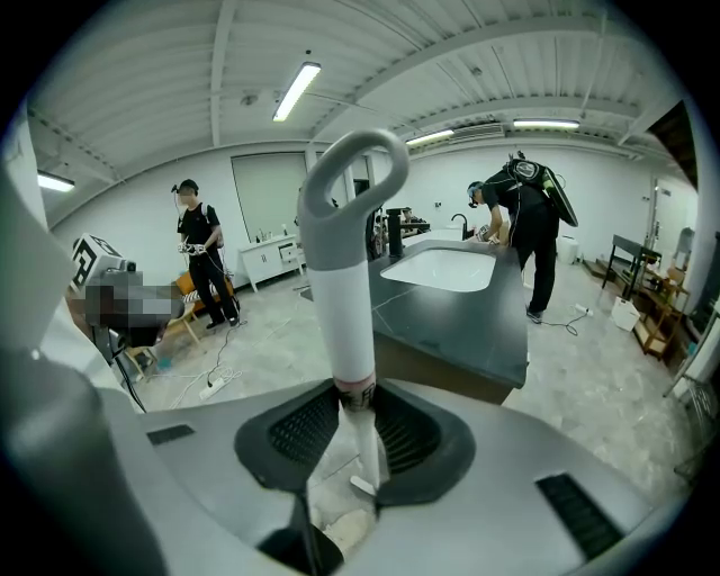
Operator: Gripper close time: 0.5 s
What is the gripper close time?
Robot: 0.5 s
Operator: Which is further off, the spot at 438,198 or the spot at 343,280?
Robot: Depth comparison of the spot at 438,198 and the spot at 343,280: the farther is the spot at 438,198.
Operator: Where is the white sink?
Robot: The white sink is set in the dark countertop.
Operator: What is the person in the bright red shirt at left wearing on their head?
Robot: A dark cap, but the shirt is black, not red.
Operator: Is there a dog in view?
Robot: No, no dog is visible.
